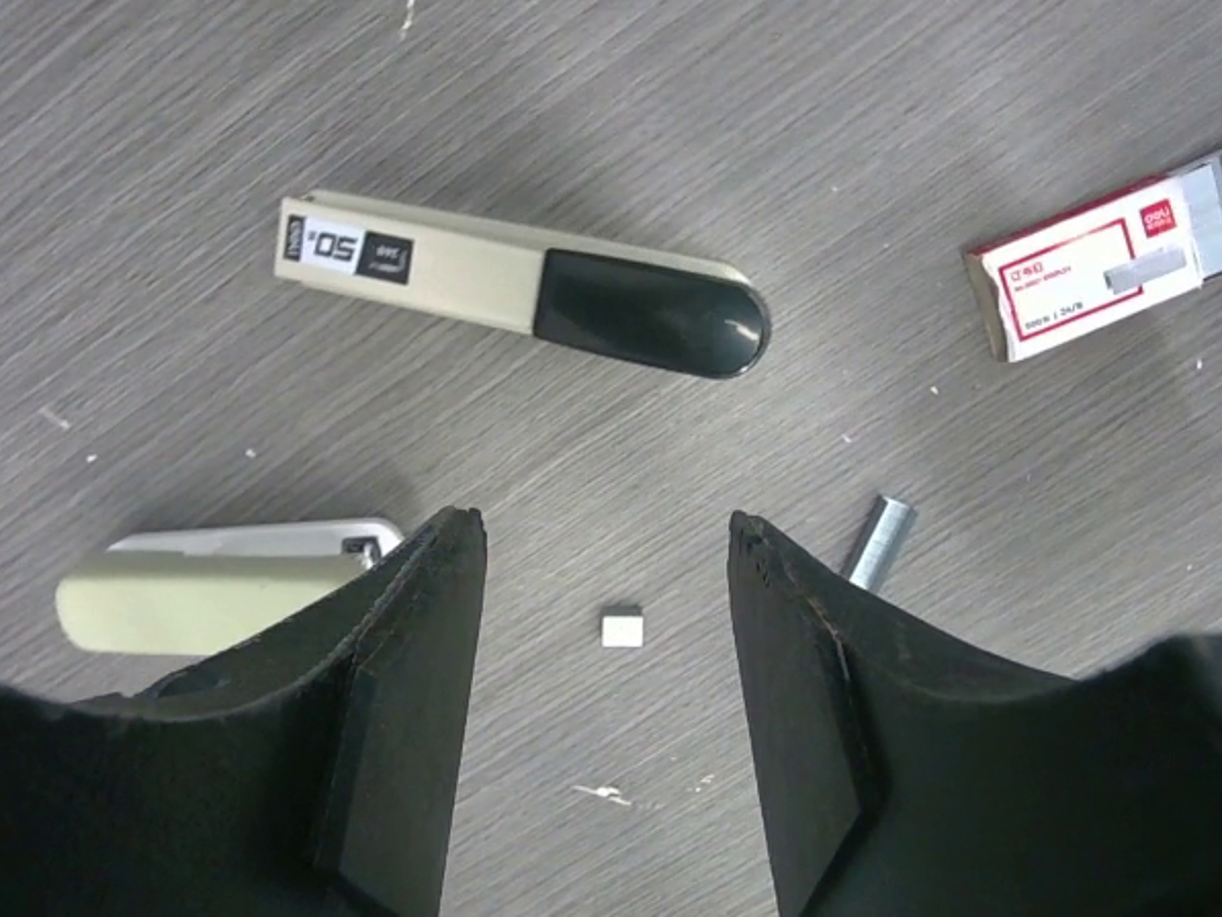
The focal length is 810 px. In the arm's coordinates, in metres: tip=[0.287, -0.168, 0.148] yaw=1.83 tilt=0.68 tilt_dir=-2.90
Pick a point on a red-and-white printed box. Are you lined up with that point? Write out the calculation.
Red-and-white printed box: pixel (1116, 256)
Where the gripper would land if lowered straight down: (599, 409)
Offset right in the picture ~ 0.168 m
Offset up in the picture ~ 0.053 m
Picture right, in the arm's axes = (cos(yaw), sin(yaw)) = (cos(1.83), sin(1.83)) = (-0.256, 0.967)
Picture up, in the arm's axes = (-sin(yaw), cos(yaw)) = (-0.967, -0.256)
Move = offset right * picture right + offset up * picture up = 0.168 * (-0.256, 0.967) + 0.053 * (-0.967, -0.256) = (-0.094, 0.149) m
Target = tip + move = (0.287, -0.168) + (-0.094, 0.149) = (0.193, -0.019) m
Distance to move = sqrt((-0.094)**2 + 0.149**2) = 0.176 m
Lined up (within 0.02 m)? 0.176 >= 0.02, so no
